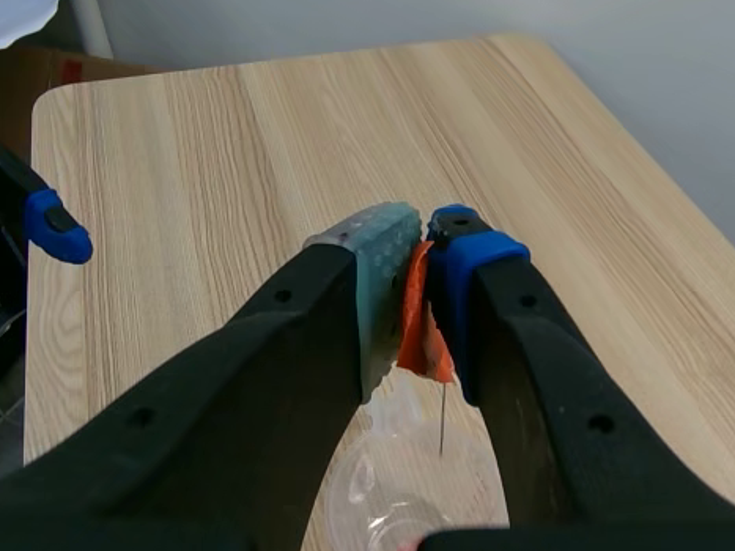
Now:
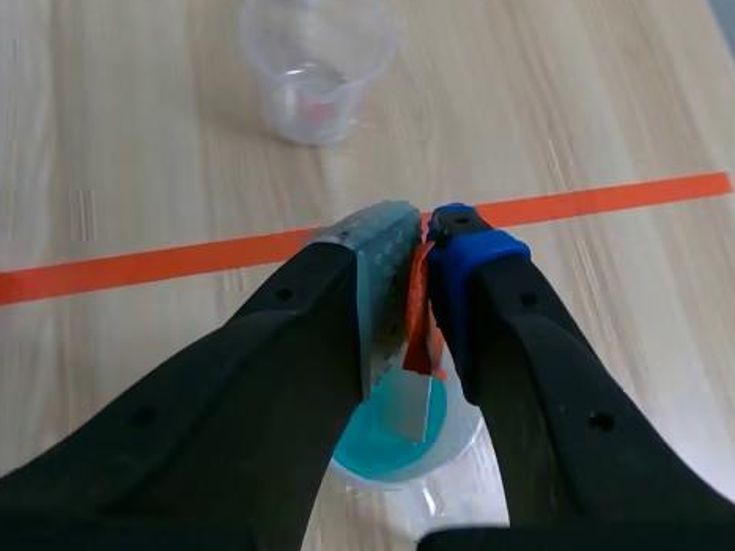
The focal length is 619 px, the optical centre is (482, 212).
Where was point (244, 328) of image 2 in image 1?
on the gripper
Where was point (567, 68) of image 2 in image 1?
[665, 415]
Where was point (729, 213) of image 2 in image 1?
out of view
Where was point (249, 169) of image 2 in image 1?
out of view
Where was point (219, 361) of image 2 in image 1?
on the gripper
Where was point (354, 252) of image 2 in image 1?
on the gripper
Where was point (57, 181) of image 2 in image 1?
out of view
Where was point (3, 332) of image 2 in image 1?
out of view
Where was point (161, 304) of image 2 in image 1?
out of view
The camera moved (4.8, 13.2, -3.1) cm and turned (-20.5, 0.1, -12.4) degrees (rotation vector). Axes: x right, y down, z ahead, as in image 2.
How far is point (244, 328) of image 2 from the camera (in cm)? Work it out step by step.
Same point in image 1: it moves with the camera, so can't triangulate
Depth ≈ 7.9 cm
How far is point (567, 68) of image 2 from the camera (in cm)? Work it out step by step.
Same point in image 1: (665, 415)
Lens distortion: small
Without the rotation = (665, 415) rotated by (20.5, -0.1, 12.4) degrees = (631, 220)
Disparity in y = 220 - 68 = 152 px
Pixels from centre = 220 - 212 = 8 px
Depth = (focal length * move down - pixels from centre * move ahead) / disparity = (619 * 13.2 - 8 * (-3.1)) / 152 = (8170.8 - (-24.8)) / 152 = 8195.6 / 152 = 53.9 cm
